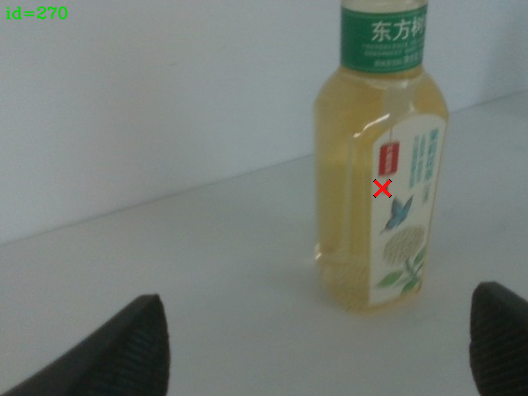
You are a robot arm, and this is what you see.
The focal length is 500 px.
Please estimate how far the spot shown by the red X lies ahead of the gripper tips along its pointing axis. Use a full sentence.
Projected onto the approach axis, the distance from the fingertips to the spot shown by the red X comes to 128 mm.
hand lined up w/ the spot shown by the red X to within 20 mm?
No
